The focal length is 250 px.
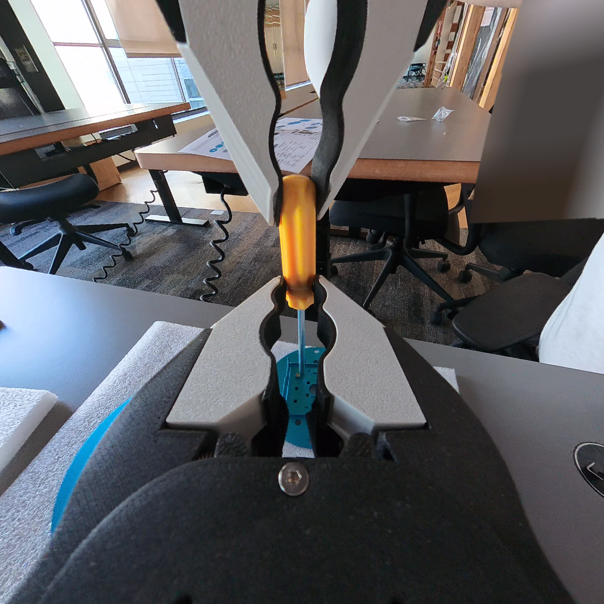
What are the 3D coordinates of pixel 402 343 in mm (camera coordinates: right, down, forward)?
(35, 14, 88)

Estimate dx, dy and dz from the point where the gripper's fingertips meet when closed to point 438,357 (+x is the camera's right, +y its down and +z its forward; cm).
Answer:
(11.5, 6.1, 6.1)

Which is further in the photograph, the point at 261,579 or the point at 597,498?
the point at 597,498

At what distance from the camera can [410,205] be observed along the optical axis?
32.47 inches

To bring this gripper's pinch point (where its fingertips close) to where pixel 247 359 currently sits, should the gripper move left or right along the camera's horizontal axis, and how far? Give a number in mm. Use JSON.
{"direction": "left", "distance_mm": 17}

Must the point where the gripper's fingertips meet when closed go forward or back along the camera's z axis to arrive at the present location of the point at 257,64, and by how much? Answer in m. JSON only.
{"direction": "back", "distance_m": 0.084}

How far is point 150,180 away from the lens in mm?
2891

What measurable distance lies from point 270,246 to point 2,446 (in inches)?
63.77

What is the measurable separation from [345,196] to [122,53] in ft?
15.486

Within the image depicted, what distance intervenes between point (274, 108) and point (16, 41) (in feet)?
12.868

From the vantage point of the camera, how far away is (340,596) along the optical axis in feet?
0.122

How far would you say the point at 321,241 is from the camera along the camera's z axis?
627 mm

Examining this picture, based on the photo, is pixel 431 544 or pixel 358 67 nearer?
pixel 431 544

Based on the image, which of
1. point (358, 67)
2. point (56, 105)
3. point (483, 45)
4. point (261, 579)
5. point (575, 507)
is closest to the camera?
point (261, 579)

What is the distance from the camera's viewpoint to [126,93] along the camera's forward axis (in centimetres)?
337.9

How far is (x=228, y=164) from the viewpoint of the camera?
0.477 m

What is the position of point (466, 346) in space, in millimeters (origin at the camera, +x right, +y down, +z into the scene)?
(245, 66, 377)

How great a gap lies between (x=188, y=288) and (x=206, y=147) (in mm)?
1046

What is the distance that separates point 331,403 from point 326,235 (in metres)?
0.583

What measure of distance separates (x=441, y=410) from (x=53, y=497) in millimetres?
229

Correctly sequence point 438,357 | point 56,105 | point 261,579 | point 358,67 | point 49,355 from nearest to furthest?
point 261,579
point 358,67
point 438,357
point 49,355
point 56,105

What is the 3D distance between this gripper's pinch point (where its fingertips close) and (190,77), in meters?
5.892

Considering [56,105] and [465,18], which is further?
[465,18]

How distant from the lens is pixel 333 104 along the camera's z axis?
85 mm

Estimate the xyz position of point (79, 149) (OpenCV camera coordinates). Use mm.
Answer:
(-936, -641, 1066)

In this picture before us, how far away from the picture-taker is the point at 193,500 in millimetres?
47

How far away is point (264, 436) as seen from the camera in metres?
0.171
